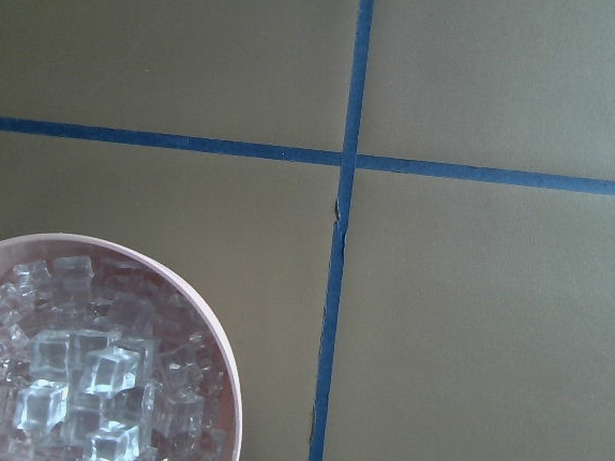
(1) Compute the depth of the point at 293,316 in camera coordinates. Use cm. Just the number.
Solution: 35.9
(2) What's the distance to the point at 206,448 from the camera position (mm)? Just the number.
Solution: 313
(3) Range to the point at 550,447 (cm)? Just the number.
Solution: 35.2
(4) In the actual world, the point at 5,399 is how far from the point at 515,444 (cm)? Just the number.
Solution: 34.7
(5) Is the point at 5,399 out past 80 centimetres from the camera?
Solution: nope
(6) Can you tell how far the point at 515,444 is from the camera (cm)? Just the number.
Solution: 35.3
